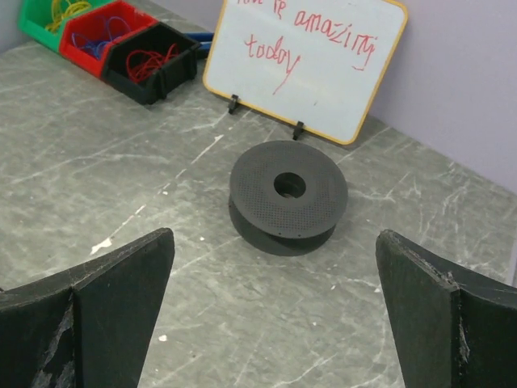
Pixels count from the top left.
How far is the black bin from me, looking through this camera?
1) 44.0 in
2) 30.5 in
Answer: 2
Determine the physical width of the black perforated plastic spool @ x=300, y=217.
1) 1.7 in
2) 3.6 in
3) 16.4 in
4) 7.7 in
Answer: 4
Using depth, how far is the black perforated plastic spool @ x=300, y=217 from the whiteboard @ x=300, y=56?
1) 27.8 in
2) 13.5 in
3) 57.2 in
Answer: 2
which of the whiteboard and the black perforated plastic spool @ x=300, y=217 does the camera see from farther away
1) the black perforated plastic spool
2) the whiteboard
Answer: 2
